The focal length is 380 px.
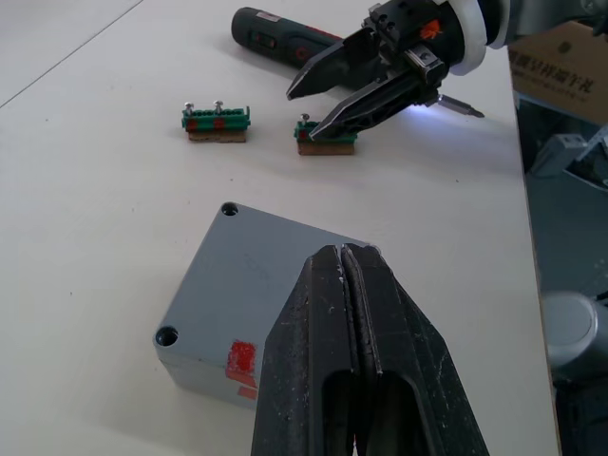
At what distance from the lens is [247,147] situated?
27.6cm

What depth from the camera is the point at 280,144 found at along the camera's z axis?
0.929ft

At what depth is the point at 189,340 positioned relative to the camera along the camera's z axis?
13.3 centimetres

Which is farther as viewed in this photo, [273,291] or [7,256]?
[7,256]

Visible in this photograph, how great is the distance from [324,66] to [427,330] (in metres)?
0.251

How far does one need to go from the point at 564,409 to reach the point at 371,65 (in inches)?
13.92

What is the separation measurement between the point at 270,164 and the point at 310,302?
0.211 metres

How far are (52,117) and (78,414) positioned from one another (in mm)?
209

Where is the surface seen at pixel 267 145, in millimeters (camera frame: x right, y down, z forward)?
(-28, -61, 280)

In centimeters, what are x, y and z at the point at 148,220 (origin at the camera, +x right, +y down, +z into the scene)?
(-9.6, -0.4, 22.7)

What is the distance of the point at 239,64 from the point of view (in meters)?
0.336

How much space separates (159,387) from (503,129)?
34.9 centimetres

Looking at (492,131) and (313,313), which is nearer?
(313,313)

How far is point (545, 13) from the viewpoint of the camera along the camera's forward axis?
234mm

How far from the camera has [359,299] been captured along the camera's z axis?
0.070 m

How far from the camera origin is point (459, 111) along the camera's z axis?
1.134 ft

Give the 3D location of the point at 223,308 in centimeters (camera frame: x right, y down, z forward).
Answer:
(-3.1, 3.1, 14.2)

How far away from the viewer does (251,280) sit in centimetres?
15.1

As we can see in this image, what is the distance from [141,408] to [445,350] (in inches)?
6.08

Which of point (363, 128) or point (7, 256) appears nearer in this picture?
point (7, 256)

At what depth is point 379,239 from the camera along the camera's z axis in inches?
9.69

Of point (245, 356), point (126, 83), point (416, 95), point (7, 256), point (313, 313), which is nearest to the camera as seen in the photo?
point (313, 313)

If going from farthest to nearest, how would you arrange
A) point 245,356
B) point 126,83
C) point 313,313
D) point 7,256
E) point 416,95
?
1. point 126,83
2. point 416,95
3. point 7,256
4. point 245,356
5. point 313,313
